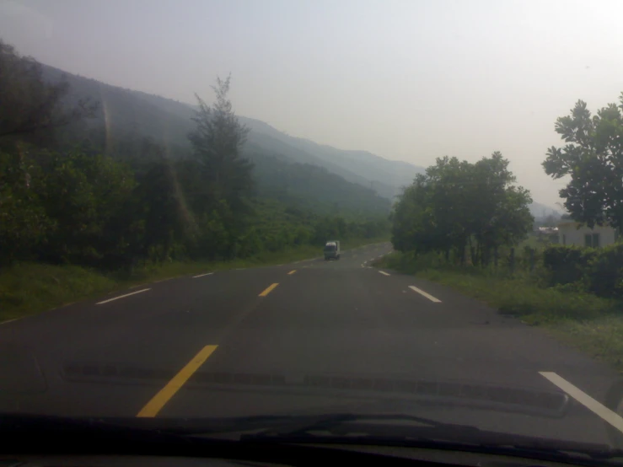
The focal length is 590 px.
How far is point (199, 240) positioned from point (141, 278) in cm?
1868

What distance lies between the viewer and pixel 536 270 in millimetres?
20500

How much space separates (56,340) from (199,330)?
2.28 meters

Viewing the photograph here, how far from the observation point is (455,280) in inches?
807

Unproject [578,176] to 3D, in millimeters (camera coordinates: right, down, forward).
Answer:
(6915, -1472, 15320)

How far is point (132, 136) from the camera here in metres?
37.6

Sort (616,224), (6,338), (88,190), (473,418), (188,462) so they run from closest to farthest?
(188,462), (473,418), (6,338), (616,224), (88,190)

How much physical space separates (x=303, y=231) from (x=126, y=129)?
3928 centimetres

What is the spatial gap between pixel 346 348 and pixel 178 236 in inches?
810

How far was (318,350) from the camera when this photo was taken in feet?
28.0

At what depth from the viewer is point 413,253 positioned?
4197 cm

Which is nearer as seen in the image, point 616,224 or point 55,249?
point 616,224

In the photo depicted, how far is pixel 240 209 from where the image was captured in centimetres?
5206

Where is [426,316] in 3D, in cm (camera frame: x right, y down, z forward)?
(229, 166, 1185)

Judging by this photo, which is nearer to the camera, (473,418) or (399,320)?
(473,418)

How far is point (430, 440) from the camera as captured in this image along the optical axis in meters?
4.09

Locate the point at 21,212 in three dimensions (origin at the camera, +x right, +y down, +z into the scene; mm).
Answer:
(-8610, -638, 17578)

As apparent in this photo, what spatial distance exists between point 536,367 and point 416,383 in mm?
1900

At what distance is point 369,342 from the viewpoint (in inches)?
358

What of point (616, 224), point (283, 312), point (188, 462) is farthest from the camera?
point (616, 224)

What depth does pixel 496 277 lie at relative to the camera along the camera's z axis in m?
21.8

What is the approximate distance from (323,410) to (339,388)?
1.71 m

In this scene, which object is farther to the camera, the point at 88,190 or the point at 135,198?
the point at 135,198
